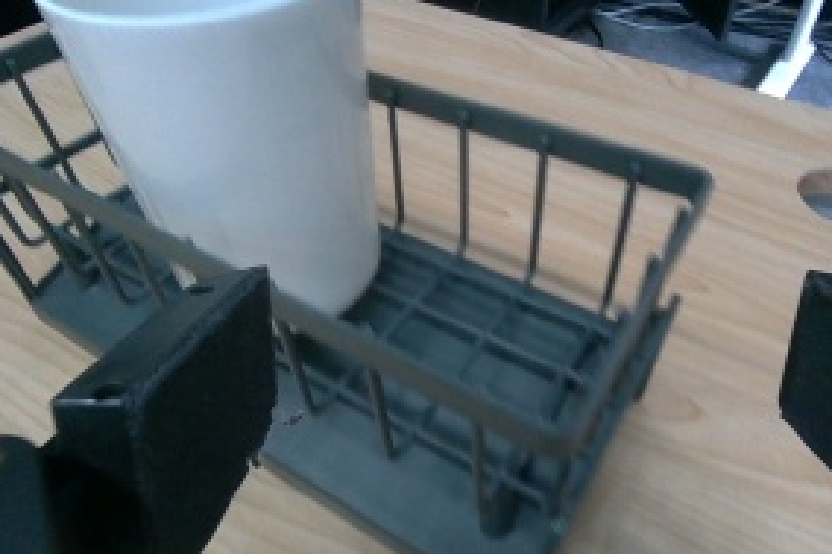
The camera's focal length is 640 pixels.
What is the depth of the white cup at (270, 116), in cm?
15.1
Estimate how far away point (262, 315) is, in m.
0.088
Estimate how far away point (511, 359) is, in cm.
20.5
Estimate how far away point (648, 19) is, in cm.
192.2
